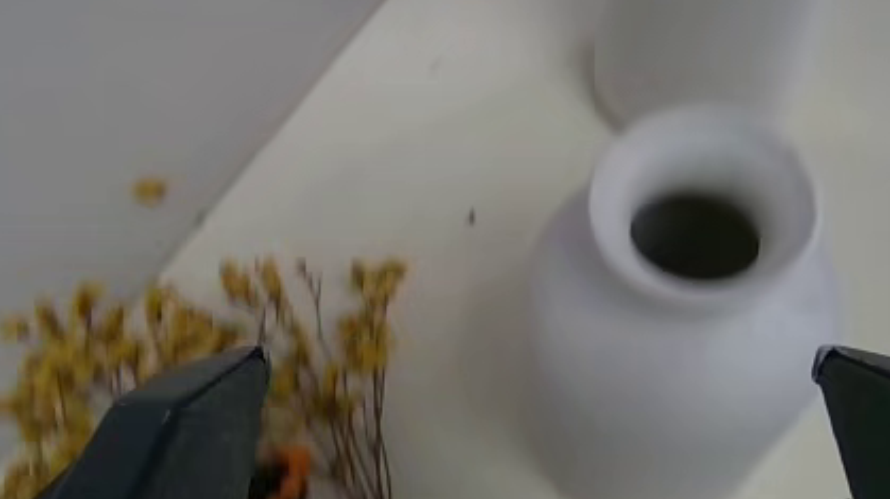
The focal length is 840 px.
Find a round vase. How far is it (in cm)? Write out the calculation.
Location: (682, 279)
Edge pixels: (529, 318), (837, 318)
Apparent span = 837 - 529 = 308 px
Physical span ≈ 7.1 cm
Distance = focal length × physical span / apparent span = 840 × 7.1 / 308 = 19.4 cm
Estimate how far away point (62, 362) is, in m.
0.250
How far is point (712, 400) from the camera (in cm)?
18.5
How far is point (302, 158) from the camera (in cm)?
34.8
